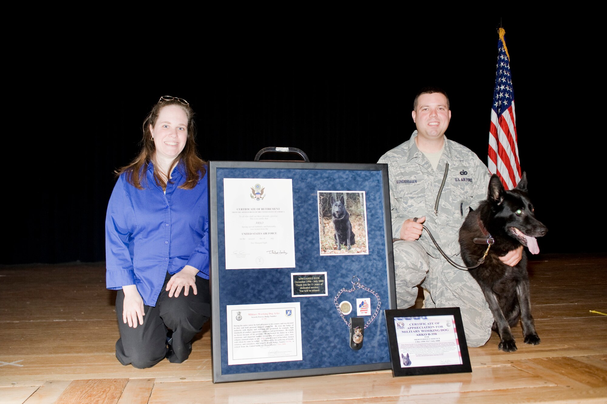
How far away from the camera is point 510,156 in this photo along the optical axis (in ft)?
15.1

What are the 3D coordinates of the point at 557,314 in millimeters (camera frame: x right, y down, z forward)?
(1701, 753, 2844)

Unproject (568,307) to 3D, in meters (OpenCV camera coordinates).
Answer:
(1.91, 0.76, 3.05)

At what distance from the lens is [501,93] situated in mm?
4836

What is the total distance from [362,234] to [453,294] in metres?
0.93

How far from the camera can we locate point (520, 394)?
1454 mm

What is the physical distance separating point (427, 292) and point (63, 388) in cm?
189

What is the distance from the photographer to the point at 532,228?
2021mm

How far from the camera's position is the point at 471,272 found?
2180 millimetres

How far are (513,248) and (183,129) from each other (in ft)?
5.57

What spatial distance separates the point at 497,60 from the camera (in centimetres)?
569

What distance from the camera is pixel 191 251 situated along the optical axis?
1951 mm

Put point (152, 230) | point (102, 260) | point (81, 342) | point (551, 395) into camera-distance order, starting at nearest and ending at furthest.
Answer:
point (551, 395)
point (152, 230)
point (81, 342)
point (102, 260)

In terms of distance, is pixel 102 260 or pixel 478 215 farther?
pixel 102 260

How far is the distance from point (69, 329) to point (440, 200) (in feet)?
7.57

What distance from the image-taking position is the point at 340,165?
1.68 metres

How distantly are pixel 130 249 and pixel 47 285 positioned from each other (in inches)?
117

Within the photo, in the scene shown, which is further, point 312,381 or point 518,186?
point 518,186

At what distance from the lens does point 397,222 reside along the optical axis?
2.25 metres

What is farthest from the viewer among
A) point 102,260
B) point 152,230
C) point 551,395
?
point 102,260

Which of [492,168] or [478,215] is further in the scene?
[492,168]

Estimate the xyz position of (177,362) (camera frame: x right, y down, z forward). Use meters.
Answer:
(-0.57, 0.72, 1.91)

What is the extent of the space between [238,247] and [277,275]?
18 centimetres
